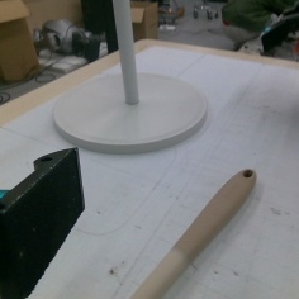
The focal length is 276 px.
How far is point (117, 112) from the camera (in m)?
0.362
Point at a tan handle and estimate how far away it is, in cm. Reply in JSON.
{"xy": [205, 228], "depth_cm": 21.3}
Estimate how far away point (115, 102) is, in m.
0.384
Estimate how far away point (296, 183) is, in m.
0.275
